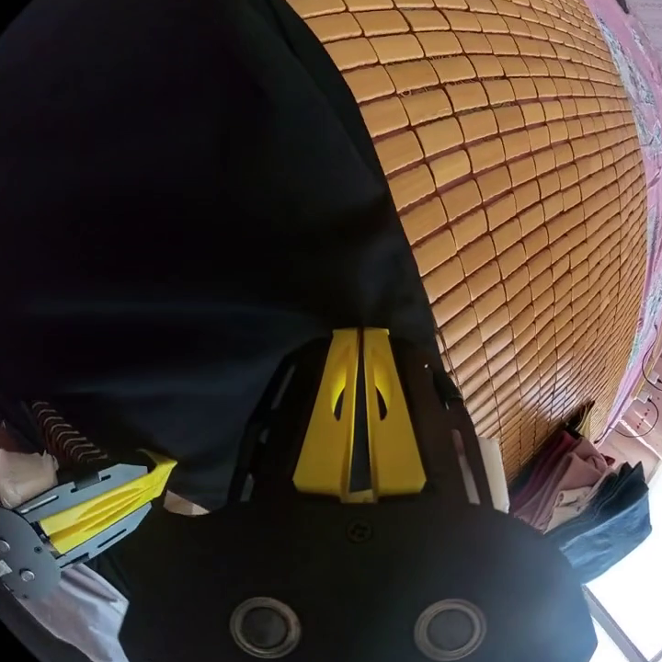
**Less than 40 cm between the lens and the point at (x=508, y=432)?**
Yes

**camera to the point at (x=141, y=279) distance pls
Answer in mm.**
115 mm

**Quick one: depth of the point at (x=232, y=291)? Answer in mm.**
131 mm

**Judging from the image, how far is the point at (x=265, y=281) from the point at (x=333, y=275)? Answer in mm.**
37 mm

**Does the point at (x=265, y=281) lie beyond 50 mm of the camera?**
Yes

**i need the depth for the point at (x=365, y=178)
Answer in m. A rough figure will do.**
0.12 m

